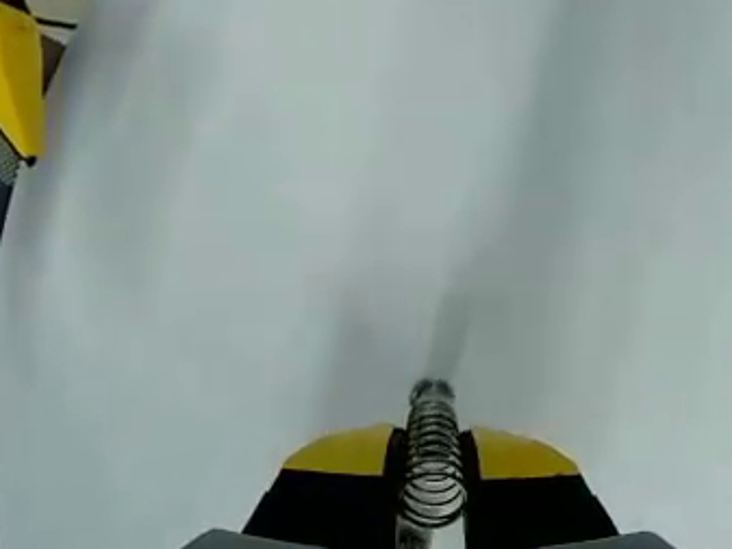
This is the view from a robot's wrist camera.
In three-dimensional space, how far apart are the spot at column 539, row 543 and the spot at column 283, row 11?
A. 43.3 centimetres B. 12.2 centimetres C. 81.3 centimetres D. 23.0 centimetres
D
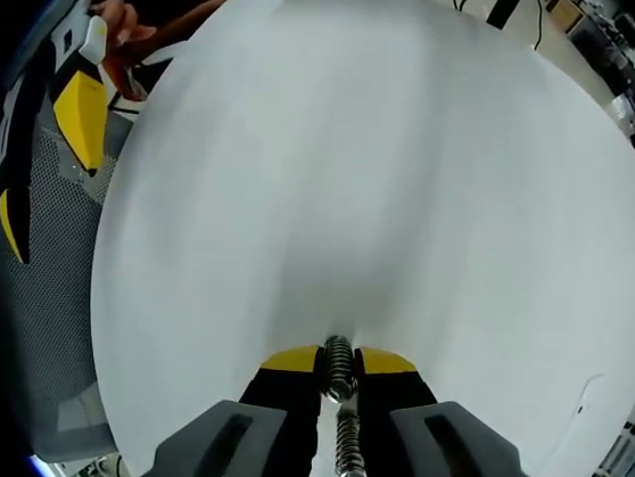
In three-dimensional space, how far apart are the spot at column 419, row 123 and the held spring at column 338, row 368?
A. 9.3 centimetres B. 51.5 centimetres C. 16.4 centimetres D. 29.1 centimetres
C
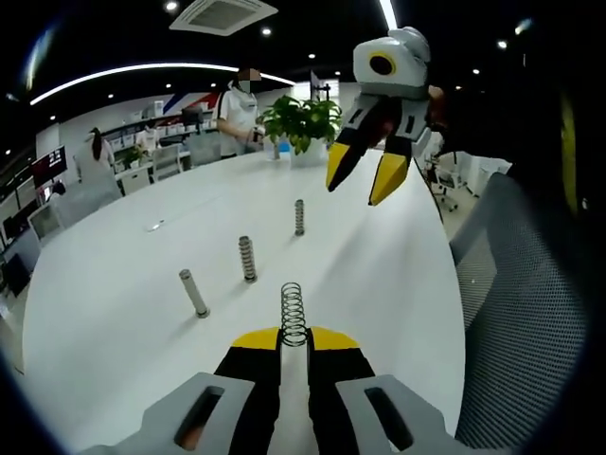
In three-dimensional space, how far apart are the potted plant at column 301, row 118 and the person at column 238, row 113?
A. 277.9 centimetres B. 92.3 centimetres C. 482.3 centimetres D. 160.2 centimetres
B
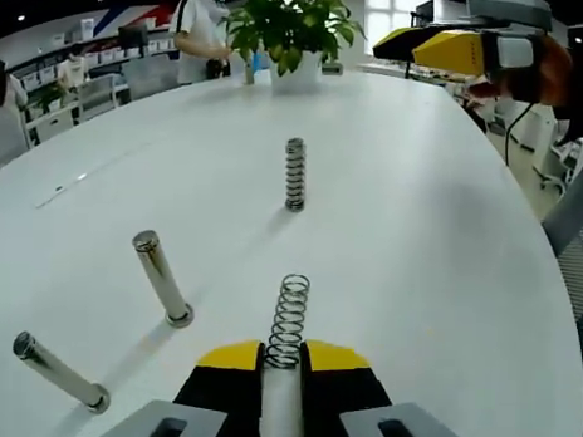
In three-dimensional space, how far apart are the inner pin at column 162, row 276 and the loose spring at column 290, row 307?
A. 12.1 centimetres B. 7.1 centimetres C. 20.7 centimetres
B
